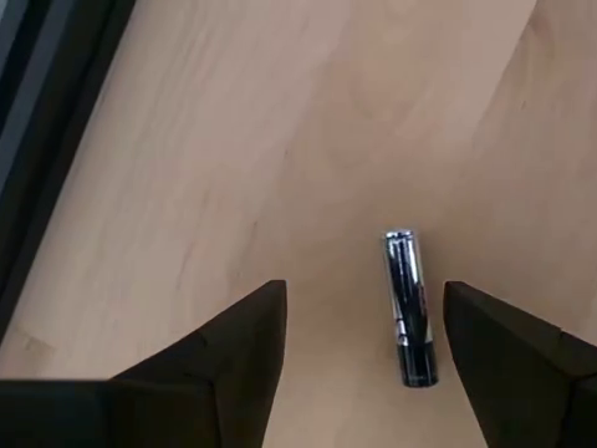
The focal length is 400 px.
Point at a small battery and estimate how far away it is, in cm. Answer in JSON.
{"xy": [401, 243], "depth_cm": 10.7}
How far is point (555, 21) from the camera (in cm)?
10.7
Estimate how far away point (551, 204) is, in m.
0.11
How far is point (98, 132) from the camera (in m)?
0.12
